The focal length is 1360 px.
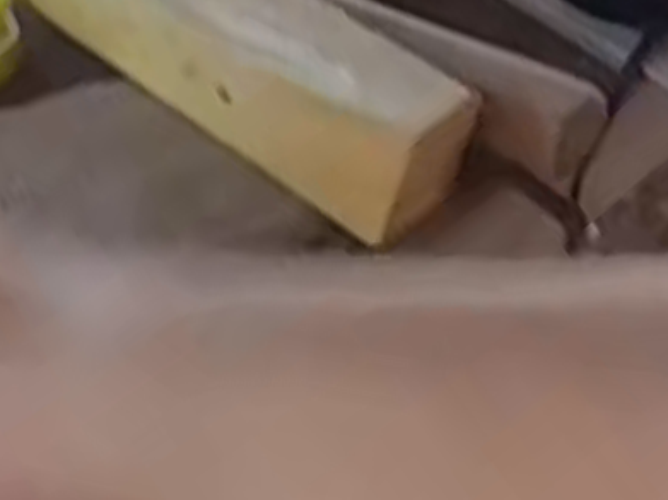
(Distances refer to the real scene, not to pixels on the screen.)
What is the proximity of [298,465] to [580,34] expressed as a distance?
0.361 meters

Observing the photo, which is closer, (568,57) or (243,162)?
(243,162)

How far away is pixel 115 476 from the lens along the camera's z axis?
0.264 m

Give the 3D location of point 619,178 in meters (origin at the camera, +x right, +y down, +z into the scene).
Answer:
(0.126, -0.032, 0.621)

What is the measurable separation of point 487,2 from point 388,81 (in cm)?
18.4

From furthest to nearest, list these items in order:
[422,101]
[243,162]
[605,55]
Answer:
[605,55] → [243,162] → [422,101]

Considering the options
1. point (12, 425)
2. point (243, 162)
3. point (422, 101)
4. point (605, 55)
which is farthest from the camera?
point (605, 55)

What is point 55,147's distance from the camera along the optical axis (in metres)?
0.485

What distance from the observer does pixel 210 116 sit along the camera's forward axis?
486 millimetres

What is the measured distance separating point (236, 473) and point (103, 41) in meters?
0.274

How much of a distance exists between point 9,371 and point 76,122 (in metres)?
0.266

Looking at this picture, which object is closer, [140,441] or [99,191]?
[140,441]

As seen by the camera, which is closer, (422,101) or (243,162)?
(422,101)

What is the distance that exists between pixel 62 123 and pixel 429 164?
0.466 feet

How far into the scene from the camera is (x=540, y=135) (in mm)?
465

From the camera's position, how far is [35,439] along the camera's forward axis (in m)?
0.254

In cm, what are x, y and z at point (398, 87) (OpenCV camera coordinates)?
(2.1, -5.2, 43.9)

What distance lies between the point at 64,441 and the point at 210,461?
2.9 cm

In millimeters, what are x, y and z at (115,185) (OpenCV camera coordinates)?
(-76, -23, 471)

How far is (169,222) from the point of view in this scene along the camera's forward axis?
463 mm

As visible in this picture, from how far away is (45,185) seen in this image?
0.470 meters

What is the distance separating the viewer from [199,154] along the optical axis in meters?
0.487

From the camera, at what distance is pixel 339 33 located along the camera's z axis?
45.6 cm
